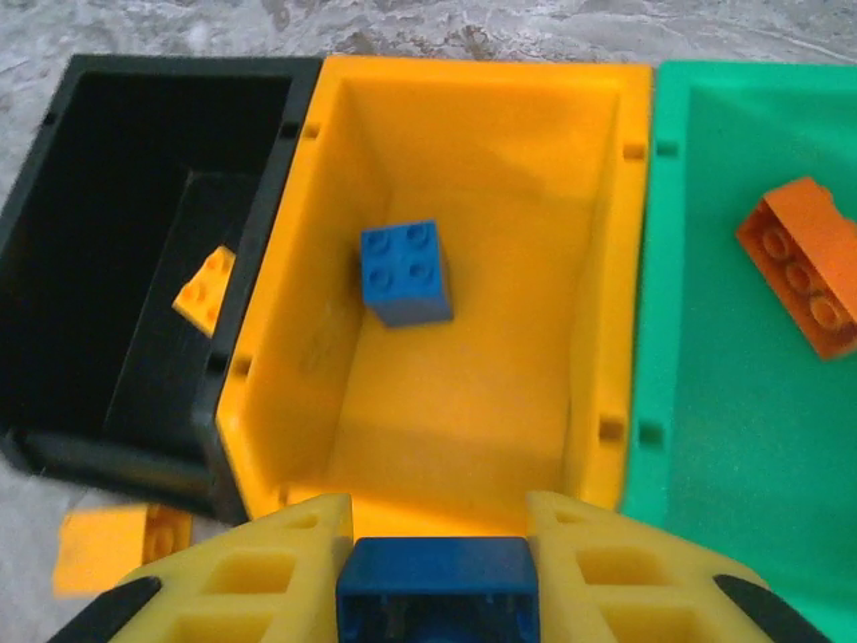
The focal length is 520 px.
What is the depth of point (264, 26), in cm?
32.1
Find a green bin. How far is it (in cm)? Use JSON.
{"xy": [723, 429], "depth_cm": 20.5}
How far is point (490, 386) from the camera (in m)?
0.227
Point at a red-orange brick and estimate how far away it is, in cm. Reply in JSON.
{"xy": [800, 264], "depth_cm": 19.7}
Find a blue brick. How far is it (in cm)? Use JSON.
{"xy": [437, 599], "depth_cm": 7.0}
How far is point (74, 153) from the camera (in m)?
0.225
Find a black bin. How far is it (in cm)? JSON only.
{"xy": [81, 201], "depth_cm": 23.0}
